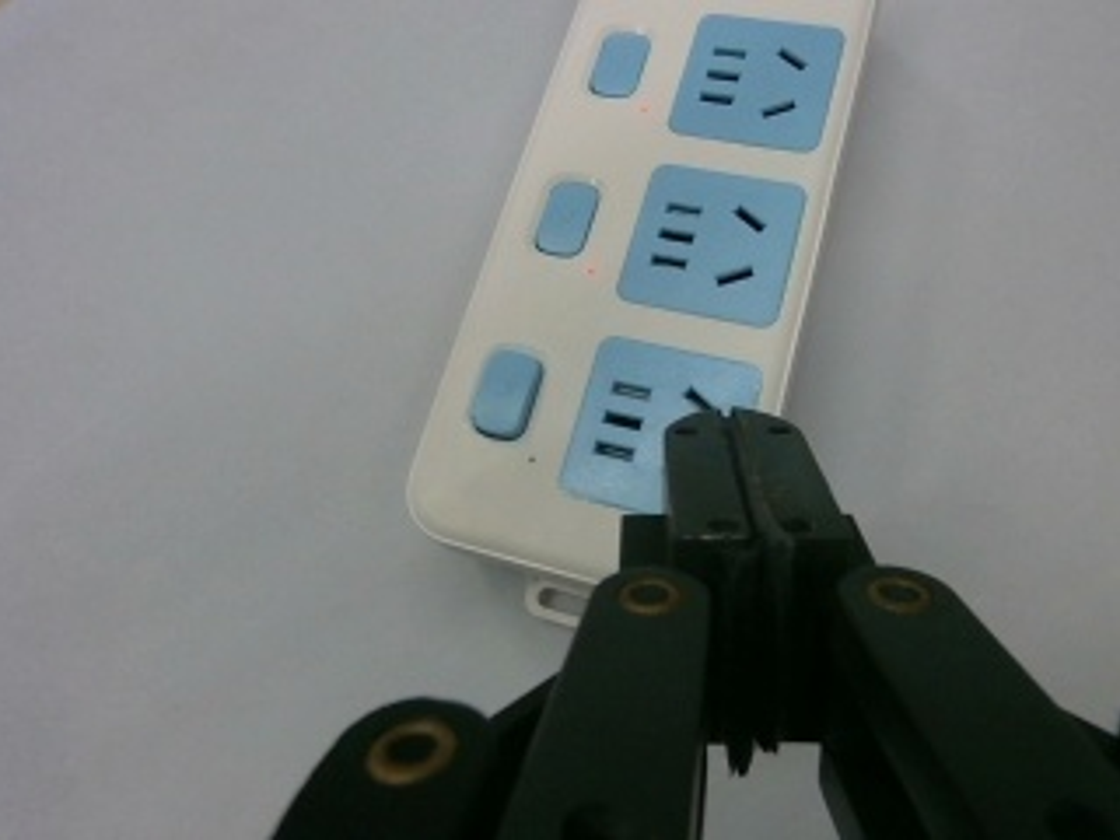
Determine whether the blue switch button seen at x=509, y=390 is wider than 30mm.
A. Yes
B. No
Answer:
B
